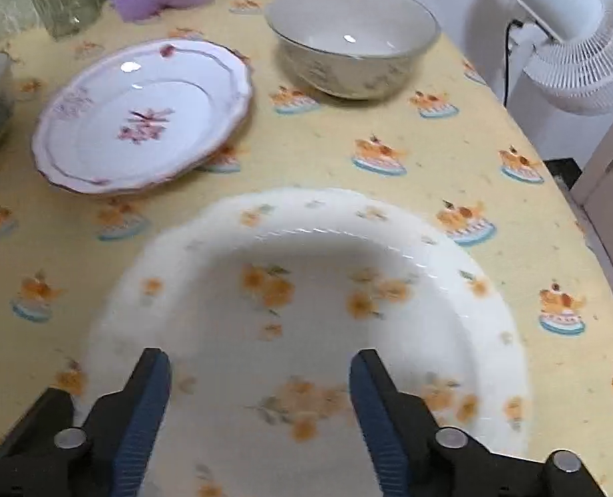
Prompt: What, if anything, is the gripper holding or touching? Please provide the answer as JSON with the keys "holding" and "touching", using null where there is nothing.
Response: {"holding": null, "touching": null}

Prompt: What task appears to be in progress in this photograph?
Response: The gripper appears to be positioned over a table of dishes, possibly in order to pick up or arrange them.

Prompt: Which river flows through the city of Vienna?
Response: The Danube flows through Vienna.

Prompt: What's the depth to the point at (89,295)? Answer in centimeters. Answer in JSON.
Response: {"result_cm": 23.1}

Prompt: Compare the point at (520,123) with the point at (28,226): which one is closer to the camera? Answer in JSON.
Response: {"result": "point at (28,226)"}

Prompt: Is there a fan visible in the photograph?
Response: Yes, a white fan is visible.

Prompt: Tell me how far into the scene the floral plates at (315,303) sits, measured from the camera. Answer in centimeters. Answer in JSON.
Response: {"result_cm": 20.9}

